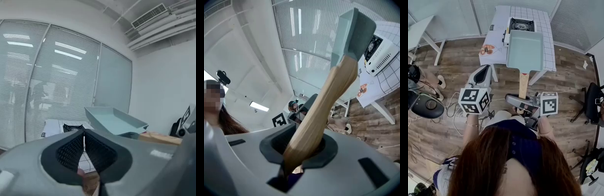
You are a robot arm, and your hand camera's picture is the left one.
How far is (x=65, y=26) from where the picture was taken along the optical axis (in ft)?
3.00

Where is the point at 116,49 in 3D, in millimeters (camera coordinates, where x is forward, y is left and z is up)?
(1560, -457, 1150)

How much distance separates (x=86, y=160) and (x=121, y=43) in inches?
93.32

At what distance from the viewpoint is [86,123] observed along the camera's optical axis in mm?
1132

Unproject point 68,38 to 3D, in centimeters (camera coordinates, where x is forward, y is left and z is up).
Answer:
(99.2, 48.6, 103.2)

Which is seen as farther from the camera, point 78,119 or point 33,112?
point 78,119

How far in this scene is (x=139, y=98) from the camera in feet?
6.05

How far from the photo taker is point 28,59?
70.7cm

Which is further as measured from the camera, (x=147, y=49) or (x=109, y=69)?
(x=147, y=49)

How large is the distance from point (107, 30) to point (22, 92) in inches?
85.19

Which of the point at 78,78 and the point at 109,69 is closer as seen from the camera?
the point at 78,78

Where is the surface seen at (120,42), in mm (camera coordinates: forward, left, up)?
(1666, -637, 1444)

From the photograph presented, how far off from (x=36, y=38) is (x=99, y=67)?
120.4 cm

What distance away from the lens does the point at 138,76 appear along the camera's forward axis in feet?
6.44

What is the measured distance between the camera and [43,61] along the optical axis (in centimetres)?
83.3

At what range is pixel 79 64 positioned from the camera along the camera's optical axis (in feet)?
3.72

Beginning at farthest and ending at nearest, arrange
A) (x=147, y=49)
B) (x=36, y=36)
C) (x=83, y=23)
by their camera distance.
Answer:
(x=147, y=49) > (x=83, y=23) > (x=36, y=36)

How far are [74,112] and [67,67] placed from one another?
0.73 metres

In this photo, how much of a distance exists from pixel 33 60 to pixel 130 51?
2.36 metres

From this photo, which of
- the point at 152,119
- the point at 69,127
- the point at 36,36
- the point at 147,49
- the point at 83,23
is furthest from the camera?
the point at 147,49

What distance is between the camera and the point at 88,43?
1199 millimetres

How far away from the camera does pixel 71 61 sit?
106.6 cm

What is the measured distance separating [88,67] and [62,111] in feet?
2.78
